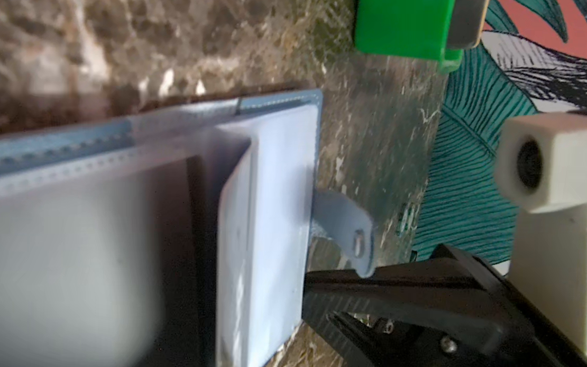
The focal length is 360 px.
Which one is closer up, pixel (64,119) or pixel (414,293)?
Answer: pixel (64,119)
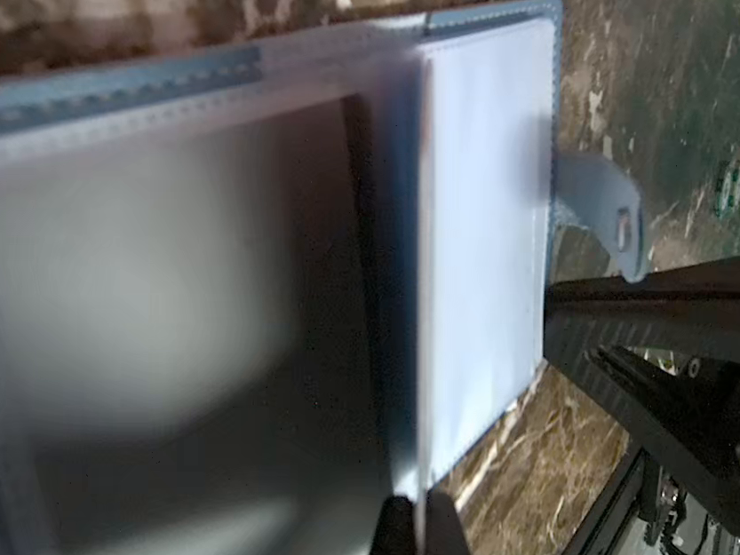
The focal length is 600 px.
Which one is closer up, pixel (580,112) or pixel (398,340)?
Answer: pixel (398,340)
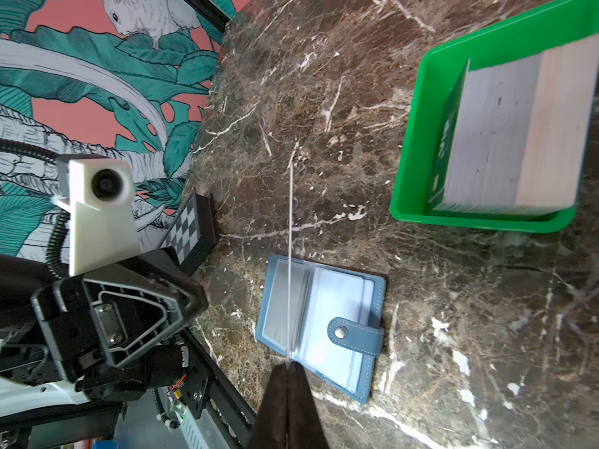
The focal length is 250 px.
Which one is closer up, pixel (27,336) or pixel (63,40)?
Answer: pixel (27,336)
